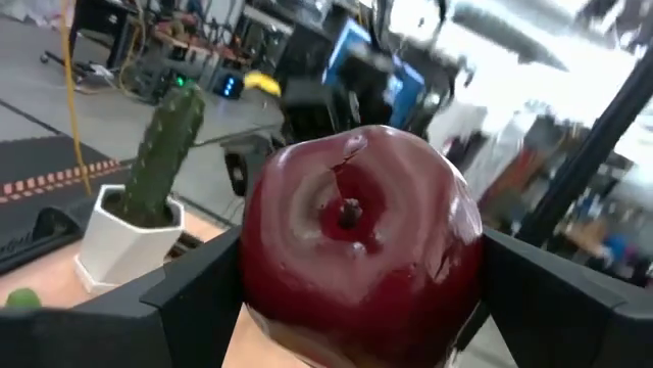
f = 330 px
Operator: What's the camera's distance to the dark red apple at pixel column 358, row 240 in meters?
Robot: 0.08
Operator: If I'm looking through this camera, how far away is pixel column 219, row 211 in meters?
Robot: 2.72
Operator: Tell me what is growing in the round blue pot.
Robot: The pot is white and faceted; it holds a cactus.
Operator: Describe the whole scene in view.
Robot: A shiny dark red apple is held between two dark gripper fingers close to the camera. Behind it, a small cactus in a white faceted pot sits on a light-coloured surface. The blurry background is a cluttered indoor workspace with equipment, cables and a grey floor.
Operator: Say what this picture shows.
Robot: A robot gripper holds a dark red apple in front of a potted cactus in a cluttered workspace.
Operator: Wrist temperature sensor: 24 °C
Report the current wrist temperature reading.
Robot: 24 °C
